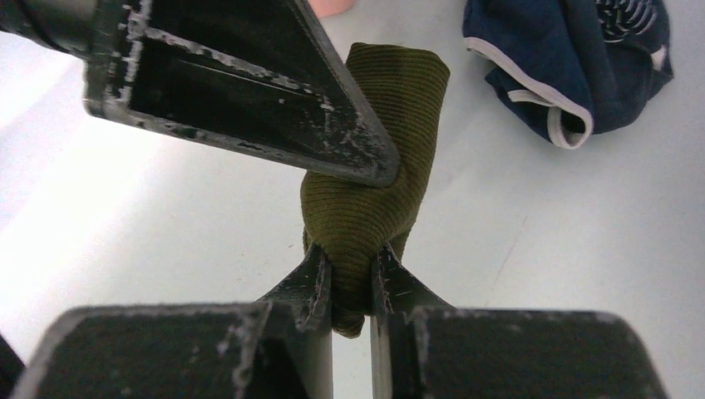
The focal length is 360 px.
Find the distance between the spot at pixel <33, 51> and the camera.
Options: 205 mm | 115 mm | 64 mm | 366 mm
366 mm
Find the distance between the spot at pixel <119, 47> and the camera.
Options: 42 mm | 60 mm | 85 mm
85 mm
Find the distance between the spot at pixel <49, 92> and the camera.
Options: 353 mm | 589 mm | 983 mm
353 mm
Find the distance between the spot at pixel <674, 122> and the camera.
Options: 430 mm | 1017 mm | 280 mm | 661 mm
280 mm
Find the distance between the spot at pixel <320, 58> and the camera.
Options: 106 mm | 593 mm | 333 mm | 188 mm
106 mm
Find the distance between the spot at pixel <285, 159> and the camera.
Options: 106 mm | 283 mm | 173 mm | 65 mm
106 mm
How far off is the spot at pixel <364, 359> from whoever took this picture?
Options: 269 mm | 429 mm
269 mm
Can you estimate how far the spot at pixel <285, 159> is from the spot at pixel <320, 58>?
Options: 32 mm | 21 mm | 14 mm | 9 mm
32 mm
